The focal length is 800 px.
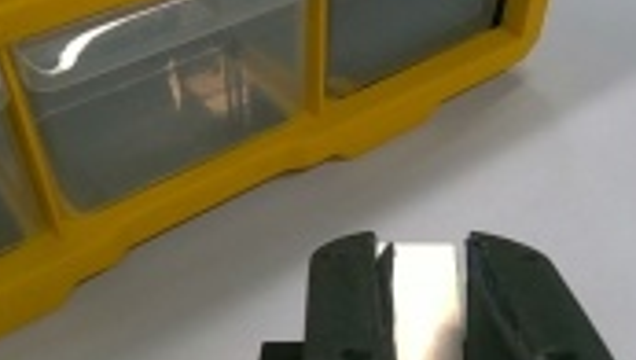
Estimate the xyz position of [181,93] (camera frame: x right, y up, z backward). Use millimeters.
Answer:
(-50, 31, -303)

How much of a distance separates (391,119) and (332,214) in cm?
5.7

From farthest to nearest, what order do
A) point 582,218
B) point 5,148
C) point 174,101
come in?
point 582,218 > point 174,101 > point 5,148

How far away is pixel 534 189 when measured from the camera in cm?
35.8

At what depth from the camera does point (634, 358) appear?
0.951 ft

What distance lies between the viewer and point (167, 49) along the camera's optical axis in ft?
0.880

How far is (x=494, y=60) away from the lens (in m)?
0.397

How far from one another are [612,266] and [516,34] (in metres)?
0.134

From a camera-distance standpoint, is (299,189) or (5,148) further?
(299,189)

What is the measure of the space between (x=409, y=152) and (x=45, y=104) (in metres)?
0.170

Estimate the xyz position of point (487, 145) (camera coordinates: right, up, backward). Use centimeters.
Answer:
(8.0, 1.6, -38.0)

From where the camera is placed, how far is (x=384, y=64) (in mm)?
367

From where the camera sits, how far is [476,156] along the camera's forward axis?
0.374 metres

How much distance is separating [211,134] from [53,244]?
2.93 inches

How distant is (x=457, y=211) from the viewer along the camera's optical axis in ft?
1.135

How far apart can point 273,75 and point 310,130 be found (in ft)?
0.103

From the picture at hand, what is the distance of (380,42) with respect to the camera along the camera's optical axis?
0.359 m

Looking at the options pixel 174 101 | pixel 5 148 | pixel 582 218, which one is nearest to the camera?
pixel 5 148

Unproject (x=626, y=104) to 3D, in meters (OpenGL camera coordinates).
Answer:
(0.157, 0.038, -0.405)

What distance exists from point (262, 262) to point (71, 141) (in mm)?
88

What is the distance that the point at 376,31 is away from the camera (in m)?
0.352

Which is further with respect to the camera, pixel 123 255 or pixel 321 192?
pixel 321 192
